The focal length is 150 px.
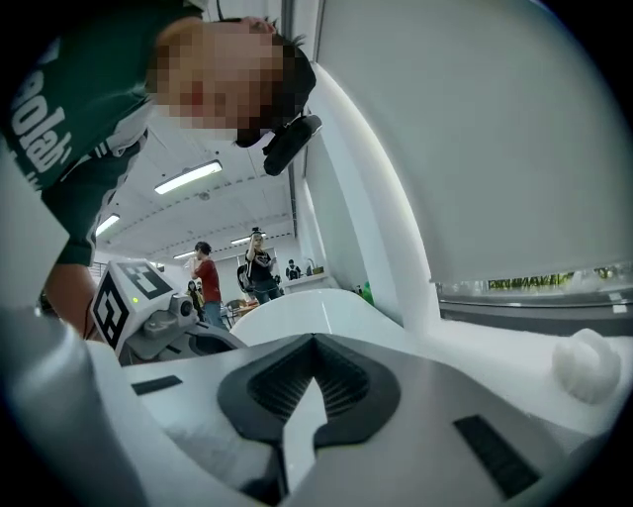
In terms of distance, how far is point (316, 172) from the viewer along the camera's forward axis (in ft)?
5.729

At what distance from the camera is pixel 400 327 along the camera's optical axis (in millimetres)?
402

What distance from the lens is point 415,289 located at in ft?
1.568

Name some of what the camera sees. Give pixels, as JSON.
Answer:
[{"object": "knob", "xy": [585, 365]}]

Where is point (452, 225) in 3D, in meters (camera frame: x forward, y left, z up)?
(0.357, -0.414, 0.093)

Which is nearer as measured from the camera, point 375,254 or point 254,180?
point 375,254

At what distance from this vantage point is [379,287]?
575mm

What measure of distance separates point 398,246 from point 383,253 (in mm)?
63

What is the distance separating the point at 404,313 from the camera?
1.503 feet

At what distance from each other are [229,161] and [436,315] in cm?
291.9

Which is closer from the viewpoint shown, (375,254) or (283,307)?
(375,254)

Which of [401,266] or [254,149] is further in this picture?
[254,149]

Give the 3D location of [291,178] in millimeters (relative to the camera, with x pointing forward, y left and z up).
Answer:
(2636, 476, 1468)

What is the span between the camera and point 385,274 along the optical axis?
1.698ft

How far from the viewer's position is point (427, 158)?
37.3cm

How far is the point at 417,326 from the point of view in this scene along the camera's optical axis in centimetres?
45.8

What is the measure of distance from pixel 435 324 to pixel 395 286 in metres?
0.259

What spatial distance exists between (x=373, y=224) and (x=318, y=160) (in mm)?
1404
